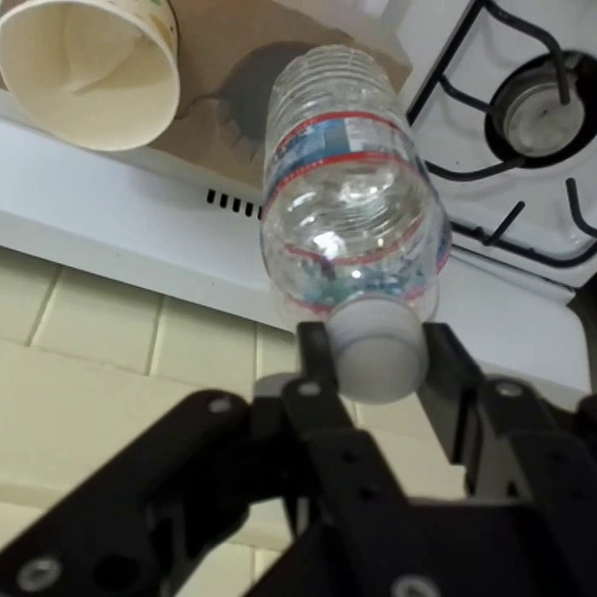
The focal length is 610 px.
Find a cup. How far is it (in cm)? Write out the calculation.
Location: (87, 50)
Edges: (2, 75), (178, 75)
Apparent size = 178 - 2 = 176 px
Real size ≈ 8.6 cm
Distance from the camera = focal length · real size / apparent size = 610 · 8.6 / 176 = 29.8 cm
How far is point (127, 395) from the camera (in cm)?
39.8
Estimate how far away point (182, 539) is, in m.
0.105
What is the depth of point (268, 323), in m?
0.488
